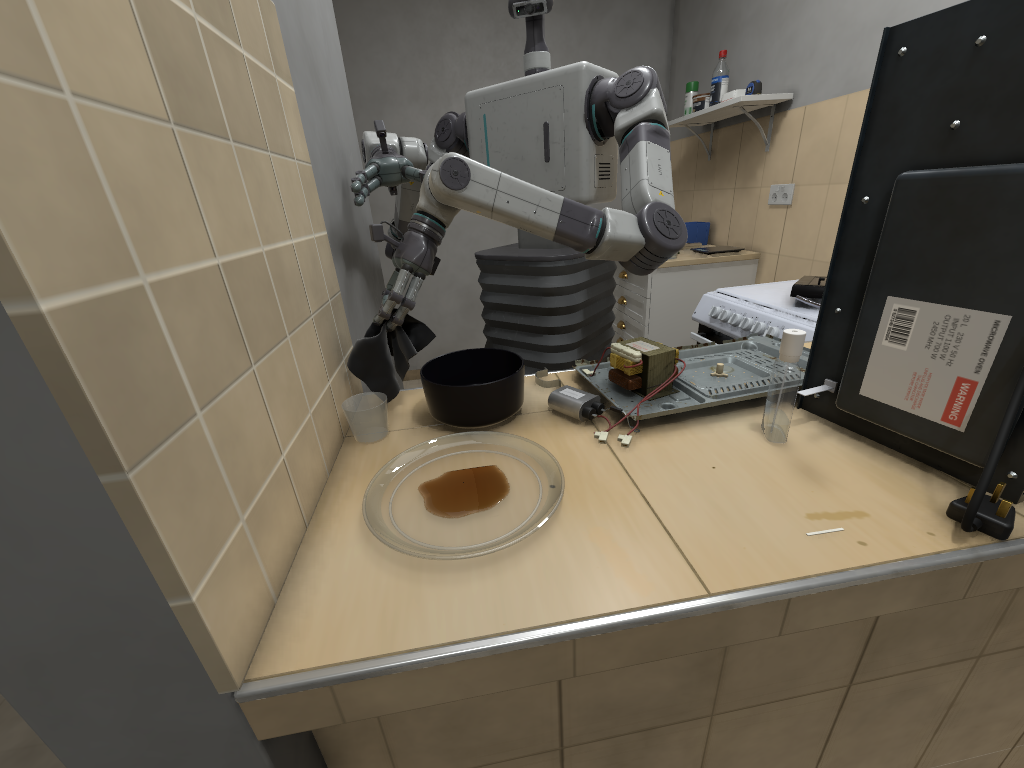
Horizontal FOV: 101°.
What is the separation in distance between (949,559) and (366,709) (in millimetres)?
539

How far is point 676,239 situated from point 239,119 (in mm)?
643

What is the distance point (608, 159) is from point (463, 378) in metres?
0.652

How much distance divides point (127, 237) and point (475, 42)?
2953mm

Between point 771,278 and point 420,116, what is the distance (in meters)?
2.216

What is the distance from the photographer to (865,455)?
1.783ft

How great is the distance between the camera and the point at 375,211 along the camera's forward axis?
9.103ft

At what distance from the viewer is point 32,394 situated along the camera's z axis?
22.0 cm

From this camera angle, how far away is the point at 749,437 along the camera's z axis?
0.599 metres

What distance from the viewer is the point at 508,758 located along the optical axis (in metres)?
0.520

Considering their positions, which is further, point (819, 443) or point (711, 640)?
point (819, 443)

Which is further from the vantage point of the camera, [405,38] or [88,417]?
[405,38]

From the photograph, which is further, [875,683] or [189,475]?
[875,683]

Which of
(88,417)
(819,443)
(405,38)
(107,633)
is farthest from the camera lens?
(405,38)

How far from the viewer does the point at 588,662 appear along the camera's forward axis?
14.74 inches

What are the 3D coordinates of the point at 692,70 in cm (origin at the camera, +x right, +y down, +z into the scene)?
(105.9, -183.8, 248.5)

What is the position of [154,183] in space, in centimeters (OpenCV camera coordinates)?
(-25.1, -14.1, 29.7)

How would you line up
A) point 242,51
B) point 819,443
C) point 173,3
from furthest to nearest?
point 819,443 > point 242,51 > point 173,3

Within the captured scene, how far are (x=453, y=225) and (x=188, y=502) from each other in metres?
2.838

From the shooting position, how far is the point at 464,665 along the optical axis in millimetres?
352

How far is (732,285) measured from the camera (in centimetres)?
216.2

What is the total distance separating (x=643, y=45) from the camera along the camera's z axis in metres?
2.635

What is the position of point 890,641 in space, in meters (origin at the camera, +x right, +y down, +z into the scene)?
(0.487, 0.331, 0.545)
